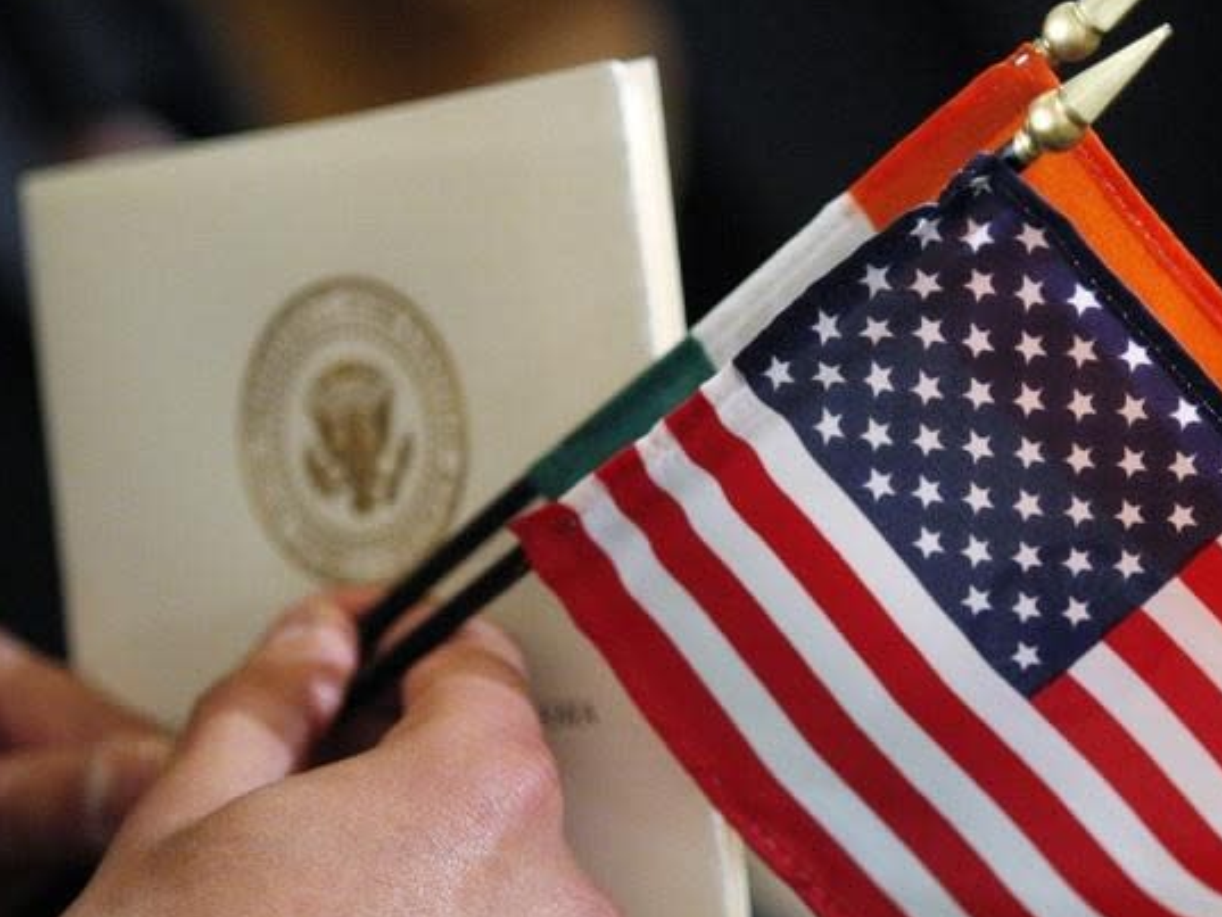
**Question:** Give your best guess for how wide the embossed presidential seal is. Use inches.
**Answer:** Roughly 2.3 in.

**Question:** Guess how far the embossed presidential seal is from the lens. Use inches.
**Answer:** The camera is 20.6 in from the embossed presidential seal.

